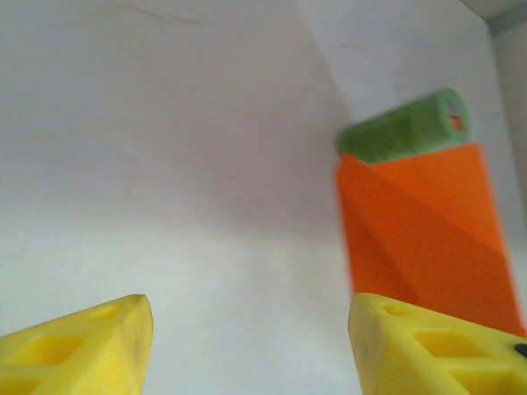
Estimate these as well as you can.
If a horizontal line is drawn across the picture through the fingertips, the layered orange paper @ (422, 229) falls above it.
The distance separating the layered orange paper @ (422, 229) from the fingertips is 0.144 meters.
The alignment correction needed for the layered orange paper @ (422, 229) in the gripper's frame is 0.099 meters to the right and 0.038 meters down.
